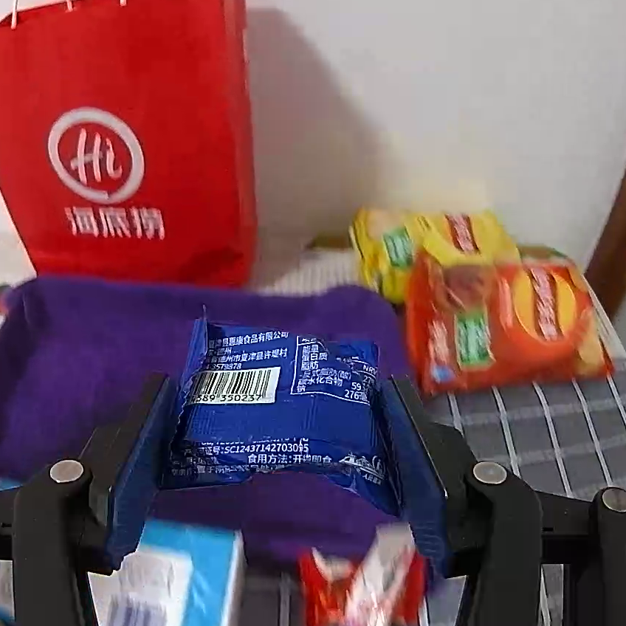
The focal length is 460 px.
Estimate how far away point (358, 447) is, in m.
0.092
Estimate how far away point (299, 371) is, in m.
0.109
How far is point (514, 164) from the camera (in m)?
0.454
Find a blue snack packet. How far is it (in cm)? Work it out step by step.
Location: (280, 408)
Edge pixels: (178, 403), (378, 427)
Size in the image = √((378 − 178)² + (427 − 403)²) = 201 px
Physical size ≈ 4.7 cm
Depth = focal length × physical size ÷ size in the image = 460 × 4.7 ÷ 201 = 10.8 cm
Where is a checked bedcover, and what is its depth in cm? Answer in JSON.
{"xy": [565, 430], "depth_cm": 30.0}
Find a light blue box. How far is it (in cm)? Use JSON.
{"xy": [173, 600], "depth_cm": 17.8}
